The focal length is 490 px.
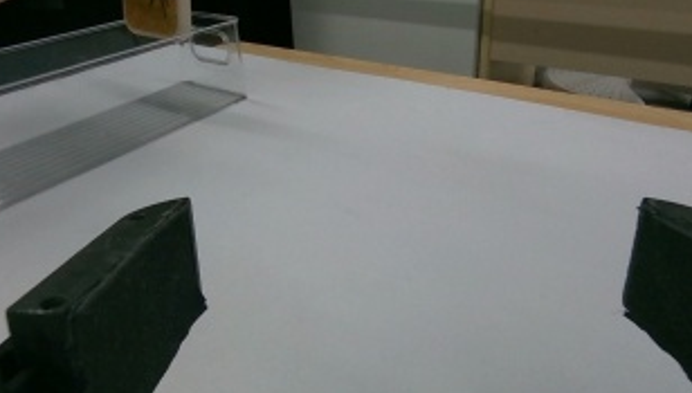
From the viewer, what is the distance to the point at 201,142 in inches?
15.46

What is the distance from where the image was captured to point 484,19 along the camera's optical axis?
4.769 feet

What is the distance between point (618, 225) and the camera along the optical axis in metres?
0.262

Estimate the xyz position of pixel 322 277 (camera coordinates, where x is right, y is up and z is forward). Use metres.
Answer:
(-0.011, -0.040, 0.246)

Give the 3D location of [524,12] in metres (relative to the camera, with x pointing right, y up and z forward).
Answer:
(0.519, 0.535, 1.383)

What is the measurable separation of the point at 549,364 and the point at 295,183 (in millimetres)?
195

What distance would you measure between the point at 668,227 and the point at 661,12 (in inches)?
55.61

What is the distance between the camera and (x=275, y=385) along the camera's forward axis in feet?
0.640

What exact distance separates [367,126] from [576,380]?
0.257 meters

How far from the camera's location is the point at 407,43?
5.271 feet

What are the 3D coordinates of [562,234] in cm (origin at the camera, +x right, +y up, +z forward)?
(11.7, -2.1, 25.9)

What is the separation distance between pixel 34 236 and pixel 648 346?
327 millimetres

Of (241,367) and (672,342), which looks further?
(241,367)

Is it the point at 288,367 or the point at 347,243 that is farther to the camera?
the point at 347,243

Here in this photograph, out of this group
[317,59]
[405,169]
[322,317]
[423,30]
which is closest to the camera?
[322,317]

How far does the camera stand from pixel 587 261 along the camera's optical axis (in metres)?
0.239

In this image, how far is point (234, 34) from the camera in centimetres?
43.7

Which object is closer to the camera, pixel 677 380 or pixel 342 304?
pixel 677 380

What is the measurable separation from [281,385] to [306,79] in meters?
0.372

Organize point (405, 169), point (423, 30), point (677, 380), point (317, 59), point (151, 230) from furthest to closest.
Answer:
point (423, 30) > point (317, 59) > point (405, 169) > point (677, 380) > point (151, 230)

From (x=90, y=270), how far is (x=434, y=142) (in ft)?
1.031

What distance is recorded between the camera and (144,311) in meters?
0.078

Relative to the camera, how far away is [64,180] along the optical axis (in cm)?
35.6
